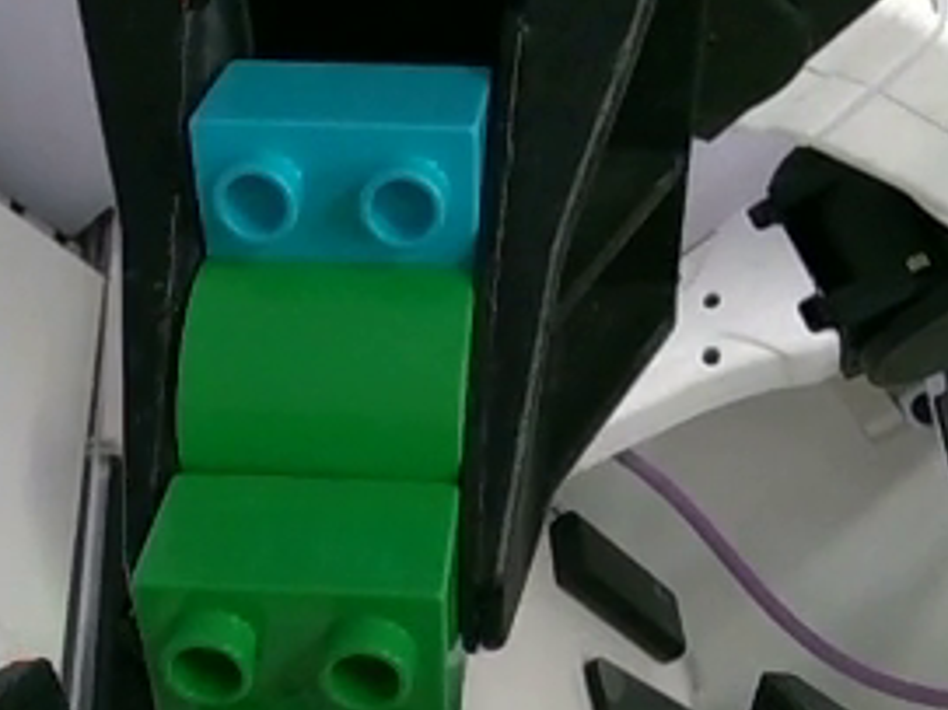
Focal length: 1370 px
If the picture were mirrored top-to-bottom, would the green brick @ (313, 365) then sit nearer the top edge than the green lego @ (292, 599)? no
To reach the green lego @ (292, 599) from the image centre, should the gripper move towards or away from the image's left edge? towards
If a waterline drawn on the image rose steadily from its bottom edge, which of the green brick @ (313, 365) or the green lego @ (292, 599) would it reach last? the green brick
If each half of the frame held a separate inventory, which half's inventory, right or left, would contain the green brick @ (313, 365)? left
